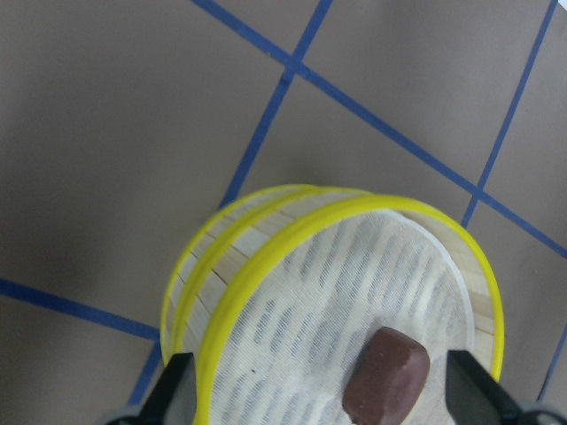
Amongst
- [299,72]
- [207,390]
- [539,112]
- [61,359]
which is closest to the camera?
[207,390]

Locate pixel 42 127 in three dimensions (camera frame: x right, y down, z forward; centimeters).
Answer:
(-16.2, -5.5, 26.9)

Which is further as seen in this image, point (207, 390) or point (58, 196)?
point (58, 196)

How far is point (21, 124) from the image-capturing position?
0.867 feet

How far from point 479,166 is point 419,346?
0.243 meters

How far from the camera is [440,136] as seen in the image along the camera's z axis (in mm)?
408

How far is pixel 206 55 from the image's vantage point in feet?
1.007

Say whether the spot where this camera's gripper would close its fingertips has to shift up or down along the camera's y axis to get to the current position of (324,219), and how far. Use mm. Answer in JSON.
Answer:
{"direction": "up", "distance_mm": 54}

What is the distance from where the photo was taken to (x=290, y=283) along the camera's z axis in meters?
0.262

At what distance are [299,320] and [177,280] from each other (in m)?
0.093

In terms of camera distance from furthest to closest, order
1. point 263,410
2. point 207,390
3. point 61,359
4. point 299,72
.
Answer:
1. point 299,72
2. point 61,359
3. point 263,410
4. point 207,390

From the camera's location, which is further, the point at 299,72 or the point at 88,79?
the point at 299,72

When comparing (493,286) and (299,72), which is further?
(299,72)

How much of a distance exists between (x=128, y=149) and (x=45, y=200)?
0.209ft

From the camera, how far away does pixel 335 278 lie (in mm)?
276

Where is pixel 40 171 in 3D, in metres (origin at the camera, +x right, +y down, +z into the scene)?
(-0.164, -0.027, 0.272)

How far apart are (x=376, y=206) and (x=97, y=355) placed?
0.227m

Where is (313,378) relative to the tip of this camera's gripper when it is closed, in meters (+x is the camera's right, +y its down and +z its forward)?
(0.006, 0.055, 0.117)

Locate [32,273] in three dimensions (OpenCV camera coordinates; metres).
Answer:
(-0.172, 0.042, 0.276)

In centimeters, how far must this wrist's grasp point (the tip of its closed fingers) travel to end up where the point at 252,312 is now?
9.9

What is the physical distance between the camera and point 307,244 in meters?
0.263

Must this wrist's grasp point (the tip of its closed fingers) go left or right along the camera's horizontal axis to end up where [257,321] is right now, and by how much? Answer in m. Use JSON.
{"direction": "left", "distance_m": 0.031}

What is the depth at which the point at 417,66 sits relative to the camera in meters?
0.387

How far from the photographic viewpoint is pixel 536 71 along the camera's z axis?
1.488ft

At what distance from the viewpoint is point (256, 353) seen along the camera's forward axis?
25.9 cm

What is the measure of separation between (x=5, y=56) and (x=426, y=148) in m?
0.348

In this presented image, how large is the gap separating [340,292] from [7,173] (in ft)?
0.761
